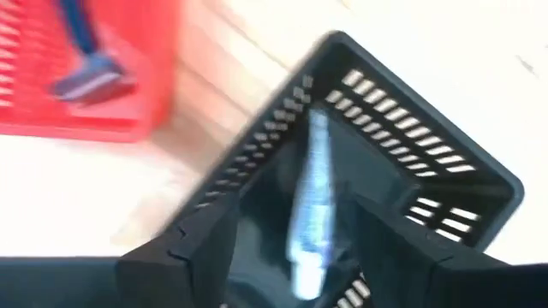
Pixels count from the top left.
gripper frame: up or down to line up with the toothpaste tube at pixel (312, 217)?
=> Down
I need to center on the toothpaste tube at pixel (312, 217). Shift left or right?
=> Right
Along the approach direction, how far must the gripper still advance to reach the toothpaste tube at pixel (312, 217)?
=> Approx. 1.0 inches
